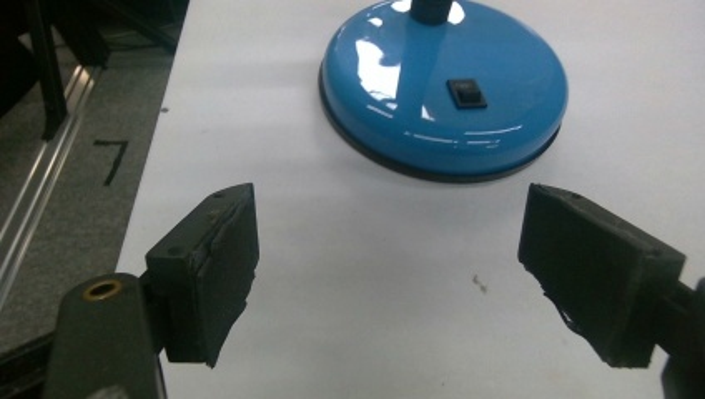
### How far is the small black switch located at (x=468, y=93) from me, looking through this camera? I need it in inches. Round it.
7

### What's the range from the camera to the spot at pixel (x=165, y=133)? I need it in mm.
191

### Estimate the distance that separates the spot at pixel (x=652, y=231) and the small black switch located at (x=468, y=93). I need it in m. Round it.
0.11

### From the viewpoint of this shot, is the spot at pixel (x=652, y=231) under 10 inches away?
yes

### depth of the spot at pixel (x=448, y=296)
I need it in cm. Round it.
15

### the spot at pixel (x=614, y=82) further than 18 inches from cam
no

